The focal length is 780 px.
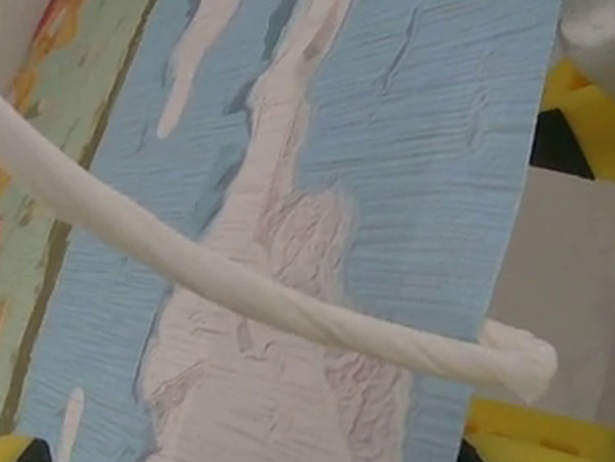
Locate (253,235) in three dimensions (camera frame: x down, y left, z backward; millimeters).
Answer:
(1, 10, -138)

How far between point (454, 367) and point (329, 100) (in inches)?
2.57

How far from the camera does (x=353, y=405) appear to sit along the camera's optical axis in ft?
0.352

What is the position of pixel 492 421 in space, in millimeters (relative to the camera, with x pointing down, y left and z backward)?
(34, -33, -146)

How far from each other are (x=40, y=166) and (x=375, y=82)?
0.077m

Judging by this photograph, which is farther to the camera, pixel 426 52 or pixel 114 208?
pixel 426 52

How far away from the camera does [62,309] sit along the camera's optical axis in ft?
0.611

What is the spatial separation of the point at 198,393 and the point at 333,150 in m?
0.047

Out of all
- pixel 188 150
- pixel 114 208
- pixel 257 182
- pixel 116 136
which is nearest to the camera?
pixel 114 208

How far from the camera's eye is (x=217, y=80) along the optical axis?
0.567 ft

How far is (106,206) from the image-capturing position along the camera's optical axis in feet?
0.212

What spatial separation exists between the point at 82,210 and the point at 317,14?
0.318ft

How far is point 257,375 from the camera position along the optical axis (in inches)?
4.87

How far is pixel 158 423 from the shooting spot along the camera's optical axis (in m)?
0.139

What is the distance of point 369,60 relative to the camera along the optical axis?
0.433ft

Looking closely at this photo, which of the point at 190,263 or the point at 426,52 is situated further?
the point at 426,52

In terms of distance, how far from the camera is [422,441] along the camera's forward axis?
98 mm

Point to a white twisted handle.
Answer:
[16,126]
